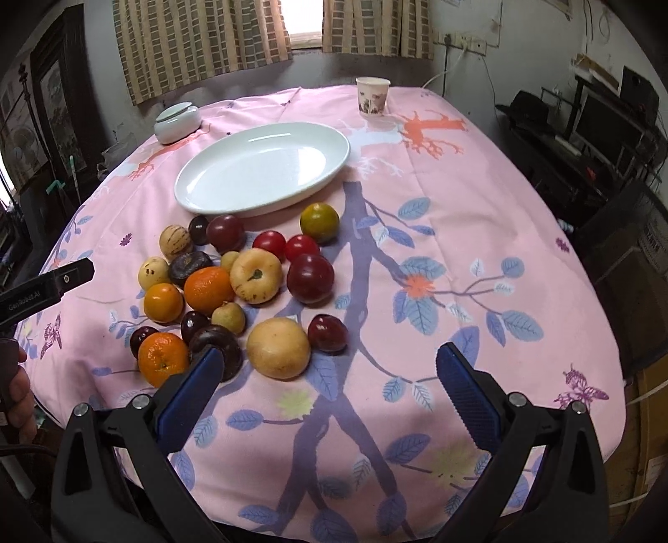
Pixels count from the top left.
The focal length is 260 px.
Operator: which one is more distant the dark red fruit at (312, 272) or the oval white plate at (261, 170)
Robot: oval white plate
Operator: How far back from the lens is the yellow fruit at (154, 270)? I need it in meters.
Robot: 0.211
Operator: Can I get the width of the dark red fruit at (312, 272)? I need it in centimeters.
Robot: 3.7
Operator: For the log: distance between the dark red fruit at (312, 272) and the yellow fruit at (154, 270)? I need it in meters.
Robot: 0.162
